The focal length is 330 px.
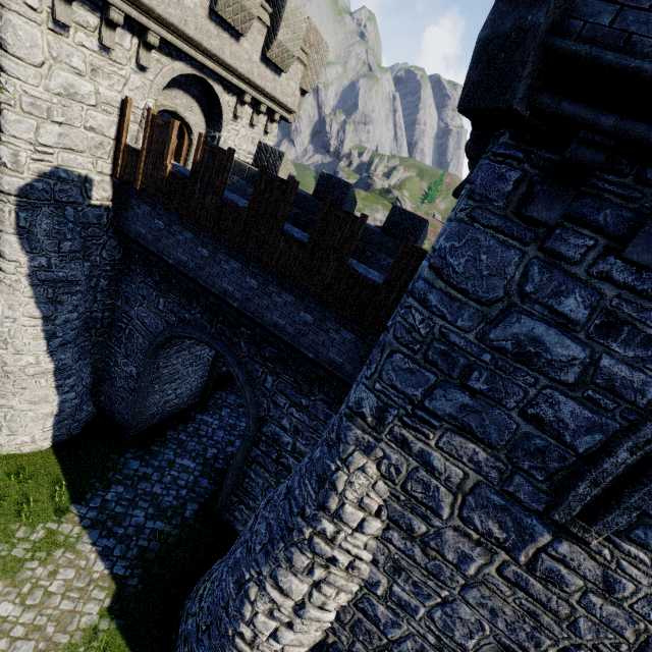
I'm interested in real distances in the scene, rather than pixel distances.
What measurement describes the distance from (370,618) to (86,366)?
12.7 m

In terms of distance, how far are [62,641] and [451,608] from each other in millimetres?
9959

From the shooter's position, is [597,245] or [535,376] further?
[535,376]

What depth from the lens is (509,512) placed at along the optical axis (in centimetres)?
450

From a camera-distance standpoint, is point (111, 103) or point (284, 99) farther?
point (284, 99)

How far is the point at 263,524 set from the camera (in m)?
6.71

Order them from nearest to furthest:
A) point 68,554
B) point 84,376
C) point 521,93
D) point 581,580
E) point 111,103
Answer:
point 521,93
point 581,580
point 111,103
point 68,554
point 84,376

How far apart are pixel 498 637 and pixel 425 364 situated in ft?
14.5

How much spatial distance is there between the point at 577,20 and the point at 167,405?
16.7 meters

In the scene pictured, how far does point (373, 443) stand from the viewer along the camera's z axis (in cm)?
519

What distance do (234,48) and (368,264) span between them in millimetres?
8318

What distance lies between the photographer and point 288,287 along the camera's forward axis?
850cm

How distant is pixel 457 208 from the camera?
4160mm

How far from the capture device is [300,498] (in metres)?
5.98

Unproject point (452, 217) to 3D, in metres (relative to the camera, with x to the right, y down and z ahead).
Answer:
(1.64, -1.40, 4.20)

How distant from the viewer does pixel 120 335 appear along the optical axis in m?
12.8

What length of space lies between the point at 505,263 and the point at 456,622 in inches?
224

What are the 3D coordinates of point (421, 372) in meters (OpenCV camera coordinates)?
(1.35, 0.66, 4.61)

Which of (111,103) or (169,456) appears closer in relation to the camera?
(111,103)

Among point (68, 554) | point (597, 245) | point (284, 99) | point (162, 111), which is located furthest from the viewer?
point (284, 99)

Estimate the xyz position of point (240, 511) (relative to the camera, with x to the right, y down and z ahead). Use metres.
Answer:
(-3.13, 6.83, 11.98)

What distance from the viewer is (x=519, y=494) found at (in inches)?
173

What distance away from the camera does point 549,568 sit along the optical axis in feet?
14.5
